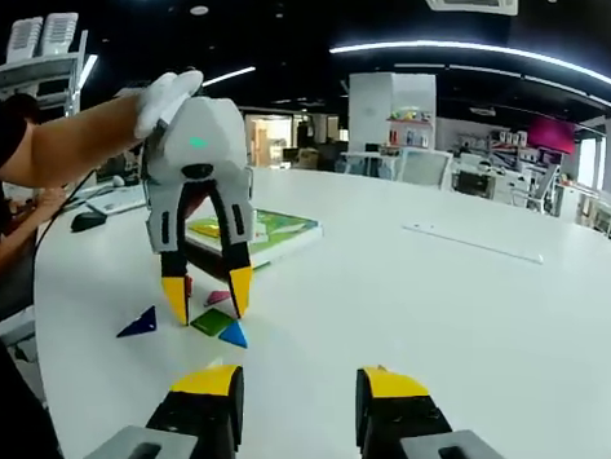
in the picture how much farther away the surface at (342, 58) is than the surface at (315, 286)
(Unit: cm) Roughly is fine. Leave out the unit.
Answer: 395
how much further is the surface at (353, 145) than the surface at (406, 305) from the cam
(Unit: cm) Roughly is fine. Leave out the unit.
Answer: 461
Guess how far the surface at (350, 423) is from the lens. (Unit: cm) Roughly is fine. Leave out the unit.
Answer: 14
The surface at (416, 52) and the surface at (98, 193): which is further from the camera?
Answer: surface at (416, 52)
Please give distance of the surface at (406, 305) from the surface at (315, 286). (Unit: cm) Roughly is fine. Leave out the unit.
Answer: 11
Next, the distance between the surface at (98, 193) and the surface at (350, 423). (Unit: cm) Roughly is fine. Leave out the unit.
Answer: 123
